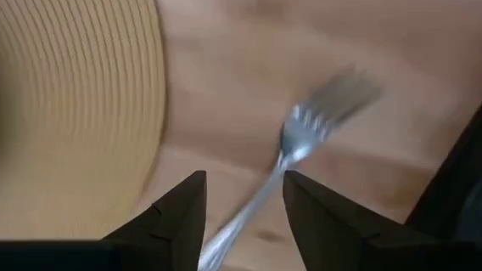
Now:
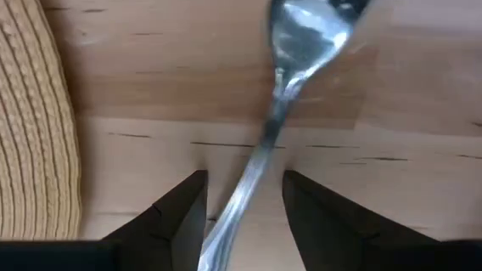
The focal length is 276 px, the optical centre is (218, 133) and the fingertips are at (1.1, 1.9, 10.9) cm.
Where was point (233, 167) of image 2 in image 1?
[245, 194]
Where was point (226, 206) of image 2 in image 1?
[235, 214]
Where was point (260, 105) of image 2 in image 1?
[269, 165]
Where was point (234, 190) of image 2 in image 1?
[242, 207]
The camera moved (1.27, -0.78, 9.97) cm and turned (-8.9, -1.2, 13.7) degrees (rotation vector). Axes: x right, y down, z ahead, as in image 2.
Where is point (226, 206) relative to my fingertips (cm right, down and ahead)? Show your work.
In image 1: (235, 214)
Lens distortion: small
Corrected for the turn = (235, 214) rotated by (8.9, 1.2, -13.7) degrees = (253, 163)
Parallax in y = 163 - 206 = -43 px
Pixels from centre = 163 - 133 = 30 px
Depth = (focal length * move down - pixels from centre * move ahead) / parallax = (276 * (-0.78) - 30 * 9.97) / (-43) = (-215.28 - 299.1) / (-43) = -514.38 / (-43) = 12.0 cm
Right of the camera = (x - centre x) * depth / focal length = (226 - 218) * 12.0 / 276 = 0.3 cm
Down from the camera = (y - centre y) * depth / focal length = (206 - 133) * 12.0 / 276 = 3.2 cm
Offset = (right, down, depth) - fingertips = (0.3, 3.2, 12.0) - (1.1, 1.9, 10.9) = (-0.8, 1.3, 1.1) cm
Would the fingertips close on that exact spot? maybe
